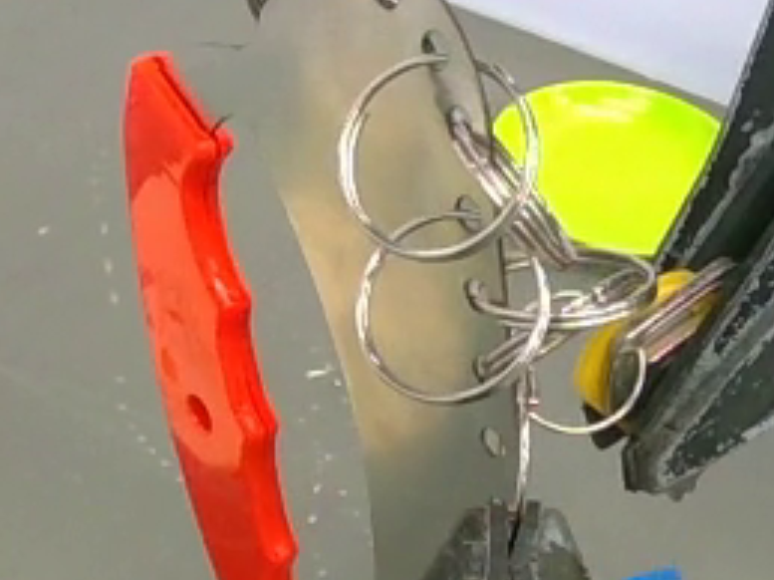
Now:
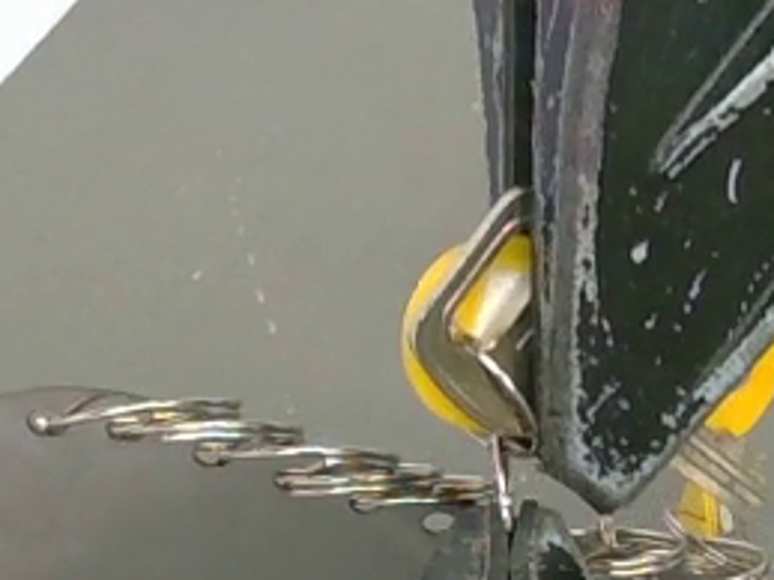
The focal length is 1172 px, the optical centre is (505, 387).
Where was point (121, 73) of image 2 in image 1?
out of view
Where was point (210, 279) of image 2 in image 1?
[57, 238]
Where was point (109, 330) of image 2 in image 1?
out of view
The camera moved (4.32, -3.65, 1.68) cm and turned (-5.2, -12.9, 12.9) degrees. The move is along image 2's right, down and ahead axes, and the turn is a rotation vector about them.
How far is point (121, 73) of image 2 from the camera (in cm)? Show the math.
Match in image 1: out of view, so can't triangulate
Depth ≈ 71.4 cm
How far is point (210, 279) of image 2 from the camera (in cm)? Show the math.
Match in image 1: (57, 238)
Lens distortion: small
Corrected for the turn = (57, 238) rotated by (5.2, 12.9, -12.9) degrees = (303, 212)
Parallax in x = 303 − 210 = 93 px
Pixels from centre = 303 − 505 = -202 px
Depth = (focal length × move right − pixels from centre × move ahead) ÷ parallax = (1172 × 4.32 − (-202) × 1.68) ÷ 93 = (5063.04 − (-339.36)) ÷ 93 = 5402.4 ÷ 93 = 58.1 cm
